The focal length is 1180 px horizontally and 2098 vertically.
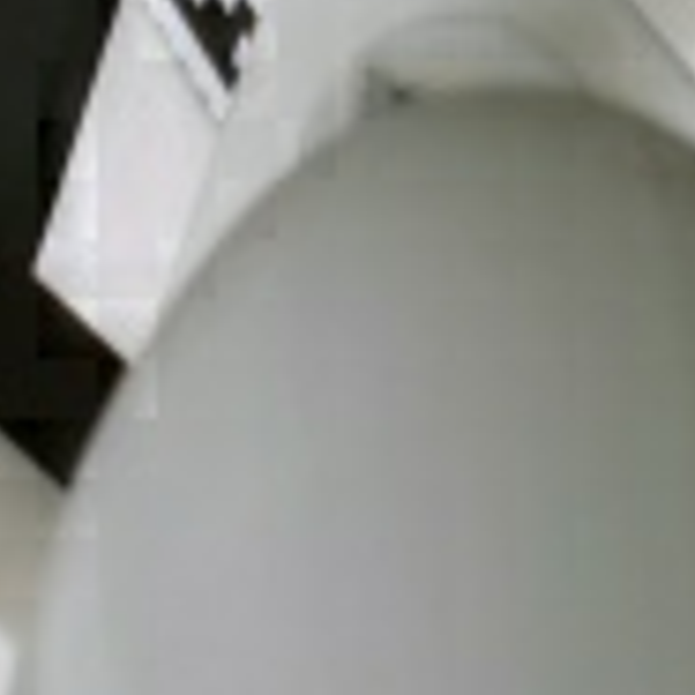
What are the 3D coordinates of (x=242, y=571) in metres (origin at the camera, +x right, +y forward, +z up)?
(-0.007, 0.078, -0.008)

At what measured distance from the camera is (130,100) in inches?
6.96

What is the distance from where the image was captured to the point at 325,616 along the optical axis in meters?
0.075

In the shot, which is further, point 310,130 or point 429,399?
point 310,130

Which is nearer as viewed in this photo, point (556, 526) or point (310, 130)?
point (556, 526)

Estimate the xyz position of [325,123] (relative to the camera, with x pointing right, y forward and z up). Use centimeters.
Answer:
(-0.2, 12.3, 1.3)

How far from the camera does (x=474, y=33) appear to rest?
0.121 metres

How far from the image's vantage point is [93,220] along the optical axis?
18.0 centimetres

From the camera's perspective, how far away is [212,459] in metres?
0.081

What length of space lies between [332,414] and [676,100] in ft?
0.197

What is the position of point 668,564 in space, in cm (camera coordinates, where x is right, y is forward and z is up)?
(2.0, 7.3, -0.8)

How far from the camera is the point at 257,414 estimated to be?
0.080 metres

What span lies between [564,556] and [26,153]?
13.1cm

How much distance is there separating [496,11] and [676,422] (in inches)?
2.01

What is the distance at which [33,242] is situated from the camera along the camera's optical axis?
0.189m

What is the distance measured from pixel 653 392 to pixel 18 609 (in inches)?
4.58

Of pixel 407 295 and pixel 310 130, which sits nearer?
pixel 407 295

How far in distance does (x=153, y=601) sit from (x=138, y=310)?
4.06 inches

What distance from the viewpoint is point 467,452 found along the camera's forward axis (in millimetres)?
76

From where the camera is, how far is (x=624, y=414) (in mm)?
76
